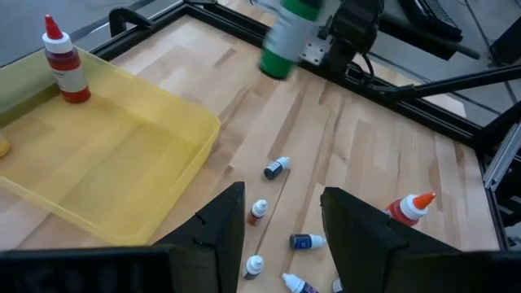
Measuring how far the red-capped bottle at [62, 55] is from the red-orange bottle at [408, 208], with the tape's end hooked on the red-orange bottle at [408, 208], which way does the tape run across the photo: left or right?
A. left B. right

A

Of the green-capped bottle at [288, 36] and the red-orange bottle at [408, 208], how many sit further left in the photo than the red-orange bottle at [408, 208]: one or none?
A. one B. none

A

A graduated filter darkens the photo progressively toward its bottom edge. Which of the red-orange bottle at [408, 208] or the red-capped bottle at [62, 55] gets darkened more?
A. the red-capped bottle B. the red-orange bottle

B

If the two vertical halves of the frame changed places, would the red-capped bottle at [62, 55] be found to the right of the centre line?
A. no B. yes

B

